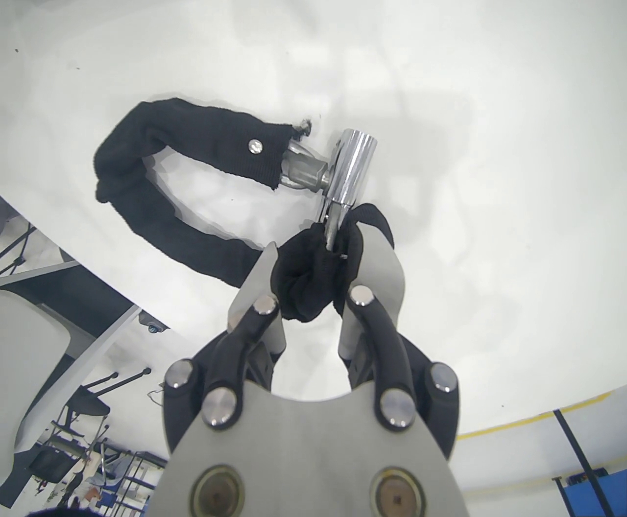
**Question:** distance from point (x=358, y=153) to point (x=97, y=344) (mm)? Just the number.
**Answer:** 583

**Question:** What is the distance between the camera and point (x=304, y=215) (mm)? Just the number.
**Answer:** 154

**Question:** Need the closer of point (x=66, y=309) and point (x=97, y=344) to the camera.
**Answer:** point (x=97, y=344)

**Question:** is point (x=358, y=153) further away than 250 mm from cam
**Answer:** No

**Question:** Range to point (x=328, y=34) (mm)? Just the number.
**Answer:** 102

**Question:** depth of point (x=161, y=33)
(Unit: mm) Just the number.
**Answer:** 105

**Question:** Estimate depth: point (x=449, y=405). (Unit: mm) Just the number.
**Answer:** 62

